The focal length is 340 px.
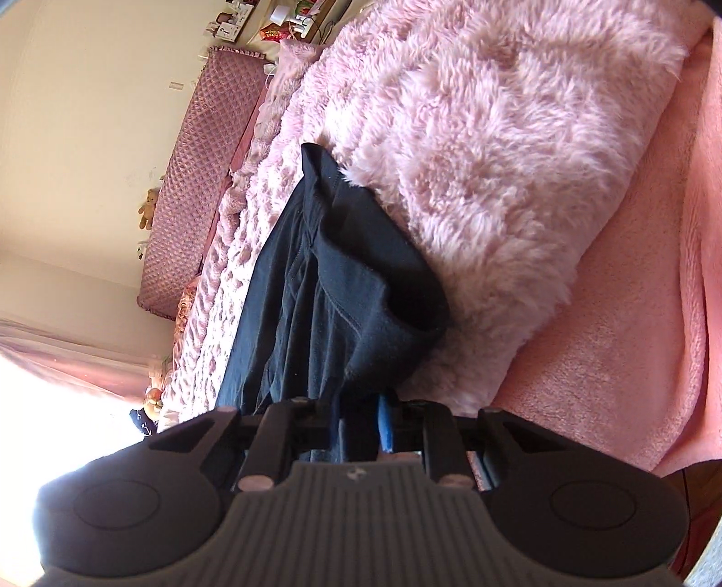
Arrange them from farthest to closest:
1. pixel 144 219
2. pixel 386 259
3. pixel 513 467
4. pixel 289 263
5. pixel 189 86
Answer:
pixel 144 219 > pixel 189 86 > pixel 289 263 > pixel 386 259 > pixel 513 467

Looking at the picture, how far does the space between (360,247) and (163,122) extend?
2375 mm

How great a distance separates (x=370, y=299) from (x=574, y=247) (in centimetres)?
8.6

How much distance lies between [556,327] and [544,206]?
0.154 feet

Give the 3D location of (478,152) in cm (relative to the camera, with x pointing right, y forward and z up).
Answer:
(5.0, 13.0, 6.0)

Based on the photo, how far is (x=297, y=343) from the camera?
0.255 m

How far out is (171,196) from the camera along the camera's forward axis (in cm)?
189.4

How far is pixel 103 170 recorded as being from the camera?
5.918 ft

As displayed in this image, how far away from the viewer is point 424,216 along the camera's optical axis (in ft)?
0.509

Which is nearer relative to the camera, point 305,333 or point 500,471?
point 500,471

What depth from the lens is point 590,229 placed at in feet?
0.334

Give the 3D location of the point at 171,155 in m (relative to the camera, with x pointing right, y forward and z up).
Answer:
(-1.184, 1.788, 0.875)

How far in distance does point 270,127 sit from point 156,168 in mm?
1678

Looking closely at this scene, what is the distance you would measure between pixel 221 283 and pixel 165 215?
4.460ft

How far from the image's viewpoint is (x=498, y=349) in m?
0.123

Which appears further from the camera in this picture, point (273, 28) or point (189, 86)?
point (189, 86)

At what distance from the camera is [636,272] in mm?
99

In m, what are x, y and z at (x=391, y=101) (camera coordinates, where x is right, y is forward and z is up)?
(0.019, 0.195, 0.124)

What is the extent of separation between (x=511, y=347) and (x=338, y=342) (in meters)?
0.095

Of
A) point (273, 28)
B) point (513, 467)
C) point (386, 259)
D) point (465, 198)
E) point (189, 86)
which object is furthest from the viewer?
point (189, 86)

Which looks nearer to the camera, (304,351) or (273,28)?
(304,351)

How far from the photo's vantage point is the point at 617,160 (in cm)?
8.8

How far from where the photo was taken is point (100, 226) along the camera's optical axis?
1.993 m
